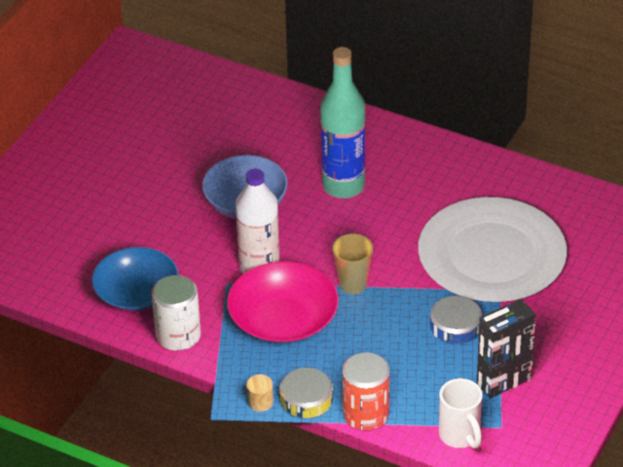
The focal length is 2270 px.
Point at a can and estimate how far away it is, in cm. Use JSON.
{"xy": [176, 312], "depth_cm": 368.7}
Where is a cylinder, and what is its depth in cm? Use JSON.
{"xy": [260, 392], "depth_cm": 362.8}
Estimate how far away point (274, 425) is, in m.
4.701
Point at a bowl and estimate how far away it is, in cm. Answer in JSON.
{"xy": [233, 181], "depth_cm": 402.4}
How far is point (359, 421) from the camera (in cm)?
360.8
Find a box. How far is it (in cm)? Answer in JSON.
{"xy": [505, 348], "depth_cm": 360.1}
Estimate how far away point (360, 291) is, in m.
3.840
